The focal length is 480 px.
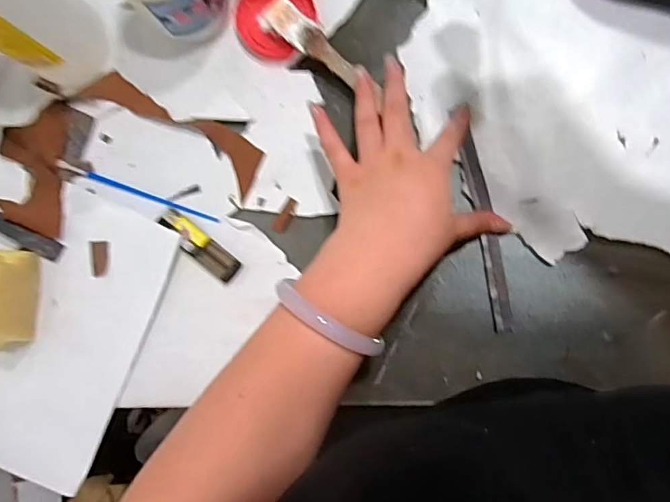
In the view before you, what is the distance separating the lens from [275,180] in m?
0.444

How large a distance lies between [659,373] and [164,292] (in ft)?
1.408

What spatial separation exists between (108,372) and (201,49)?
0.973 ft

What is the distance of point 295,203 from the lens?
17.36 inches

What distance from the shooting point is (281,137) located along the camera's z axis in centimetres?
44.8

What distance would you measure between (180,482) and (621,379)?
1.116 ft

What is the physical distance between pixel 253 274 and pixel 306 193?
0.085 metres

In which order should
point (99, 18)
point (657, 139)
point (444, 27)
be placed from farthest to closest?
1. point (99, 18)
2. point (444, 27)
3. point (657, 139)

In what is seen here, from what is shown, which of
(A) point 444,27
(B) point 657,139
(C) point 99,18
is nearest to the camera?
(B) point 657,139

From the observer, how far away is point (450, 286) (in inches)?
16.05

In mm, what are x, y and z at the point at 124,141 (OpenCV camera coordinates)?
(-183, -95, 476)

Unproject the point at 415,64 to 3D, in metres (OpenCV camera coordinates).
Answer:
(0.074, -0.163, 0.434)

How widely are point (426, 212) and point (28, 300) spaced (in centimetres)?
35.2

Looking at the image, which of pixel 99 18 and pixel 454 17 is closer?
pixel 454 17

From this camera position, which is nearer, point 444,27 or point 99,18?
point 444,27

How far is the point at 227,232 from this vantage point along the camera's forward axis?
44.5cm

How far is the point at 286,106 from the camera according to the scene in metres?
0.453

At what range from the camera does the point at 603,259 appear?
1.247ft

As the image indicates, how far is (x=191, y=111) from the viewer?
0.467 m

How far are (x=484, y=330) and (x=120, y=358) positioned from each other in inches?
12.46

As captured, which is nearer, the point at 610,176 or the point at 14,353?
the point at 610,176

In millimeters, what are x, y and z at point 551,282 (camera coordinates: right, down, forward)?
(186, 27, 389)

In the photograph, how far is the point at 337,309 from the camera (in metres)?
0.310
